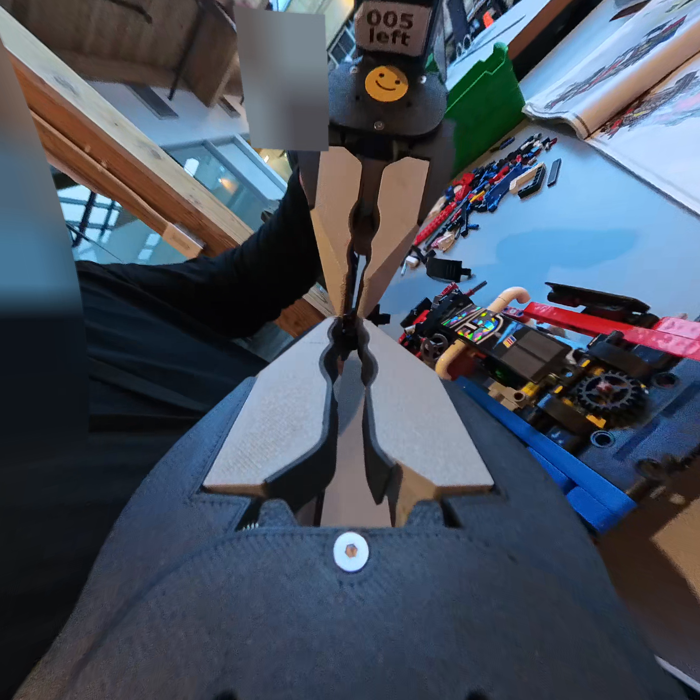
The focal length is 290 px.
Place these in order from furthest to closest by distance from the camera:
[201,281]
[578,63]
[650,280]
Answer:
[578,63], [201,281], [650,280]

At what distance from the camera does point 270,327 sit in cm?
424.0

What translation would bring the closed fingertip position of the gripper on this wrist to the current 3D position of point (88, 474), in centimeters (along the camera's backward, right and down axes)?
(-7.0, -19.7, 10.9)

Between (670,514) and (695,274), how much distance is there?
0.140m

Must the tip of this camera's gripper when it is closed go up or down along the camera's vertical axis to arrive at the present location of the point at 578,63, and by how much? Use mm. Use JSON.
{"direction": "up", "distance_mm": 458}

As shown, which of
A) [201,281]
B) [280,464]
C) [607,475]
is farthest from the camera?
[201,281]

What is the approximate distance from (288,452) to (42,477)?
0.254 metres

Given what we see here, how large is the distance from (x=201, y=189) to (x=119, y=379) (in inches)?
40.24

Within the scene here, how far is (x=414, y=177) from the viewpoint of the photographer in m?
0.165

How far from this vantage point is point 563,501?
0.201ft

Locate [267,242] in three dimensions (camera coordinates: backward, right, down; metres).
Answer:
(-0.382, -0.108, -0.139)

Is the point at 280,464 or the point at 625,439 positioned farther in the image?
the point at 625,439

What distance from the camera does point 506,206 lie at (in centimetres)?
37.6

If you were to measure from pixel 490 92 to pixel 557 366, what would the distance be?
22.47 inches

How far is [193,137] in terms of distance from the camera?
3891 mm

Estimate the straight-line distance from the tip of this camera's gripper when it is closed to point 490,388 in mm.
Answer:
126

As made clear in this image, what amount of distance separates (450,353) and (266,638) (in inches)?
6.78

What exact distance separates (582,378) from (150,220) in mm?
1233

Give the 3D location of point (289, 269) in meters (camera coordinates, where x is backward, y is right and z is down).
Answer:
(-0.397, -0.082, -0.109)

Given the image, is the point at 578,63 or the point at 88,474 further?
the point at 578,63

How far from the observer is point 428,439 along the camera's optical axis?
0.075m

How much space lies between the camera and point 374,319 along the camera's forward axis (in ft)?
0.662

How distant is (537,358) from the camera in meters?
0.143

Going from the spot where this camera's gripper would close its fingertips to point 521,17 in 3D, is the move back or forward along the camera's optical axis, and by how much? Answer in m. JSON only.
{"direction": "forward", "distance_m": 0.586}

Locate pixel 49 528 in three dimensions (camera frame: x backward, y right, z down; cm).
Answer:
(-19.4, -19.9, 11.8)

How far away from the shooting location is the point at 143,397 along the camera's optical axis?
0.949 ft

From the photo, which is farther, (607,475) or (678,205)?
(678,205)
